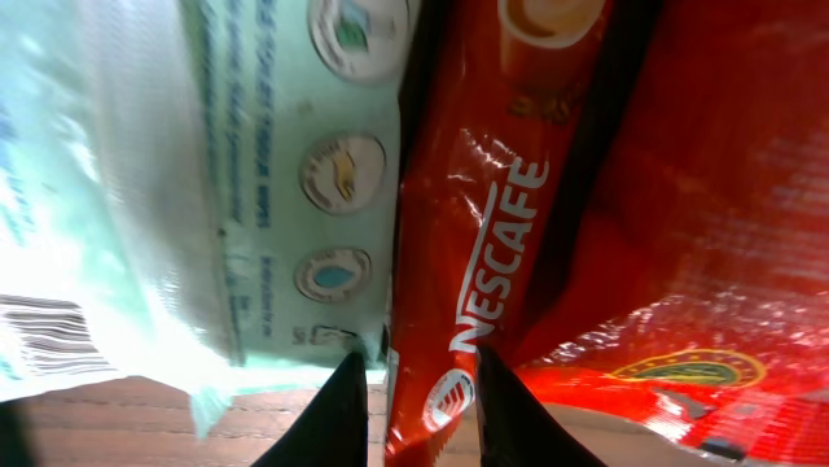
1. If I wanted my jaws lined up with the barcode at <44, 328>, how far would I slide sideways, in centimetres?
I'd say 6.0 cm to the left.
